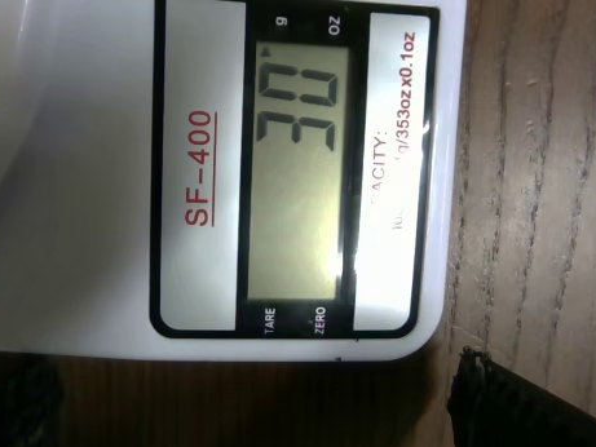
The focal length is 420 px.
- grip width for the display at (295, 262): 18 millimeters
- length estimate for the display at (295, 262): 52 millimeters
